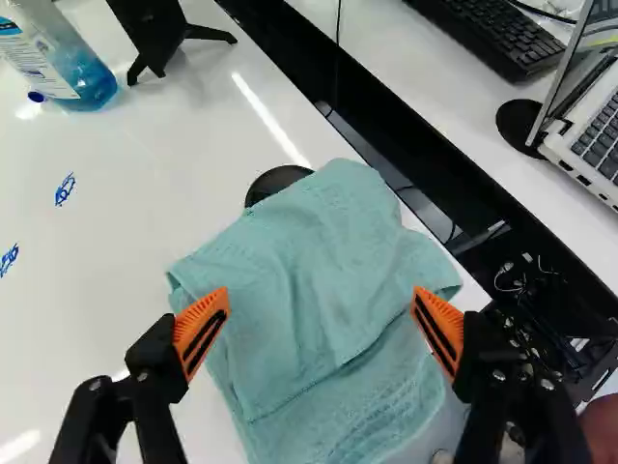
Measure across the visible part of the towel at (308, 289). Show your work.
Actual size ≈ 20.7 cm
Edge pixels: (259, 202), (397, 445)
Apparent size = √((397 − 259)² + (445 − 202)²) = 279 px
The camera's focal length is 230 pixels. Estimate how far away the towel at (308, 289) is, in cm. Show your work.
Distance from the camera = focal length × actual size / apparent size = 230 × 20.7 / 279 = 17.1 cm
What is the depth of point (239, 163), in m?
0.252
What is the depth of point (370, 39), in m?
0.312
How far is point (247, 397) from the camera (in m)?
0.163
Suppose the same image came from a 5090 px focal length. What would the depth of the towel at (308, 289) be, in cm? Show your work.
Distance from the camera = focal length × actual size / apparent size = 5090 × 20.7 / 279 = 377.6 cm
